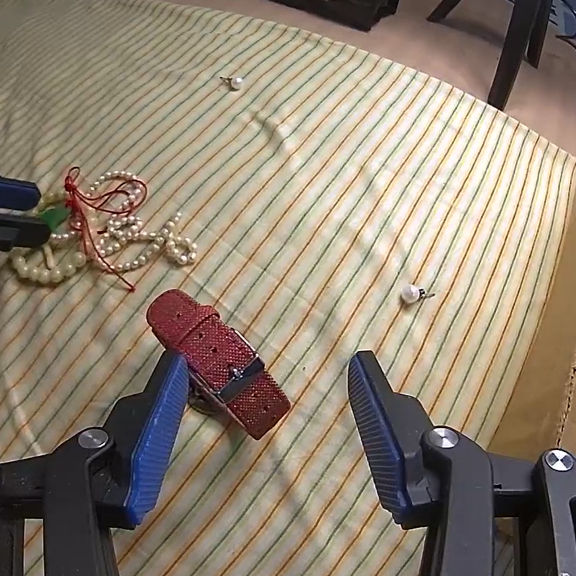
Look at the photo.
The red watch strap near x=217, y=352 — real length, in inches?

2

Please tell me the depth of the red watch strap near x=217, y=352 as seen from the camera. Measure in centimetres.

13

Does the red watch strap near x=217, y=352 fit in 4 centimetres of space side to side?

Yes.

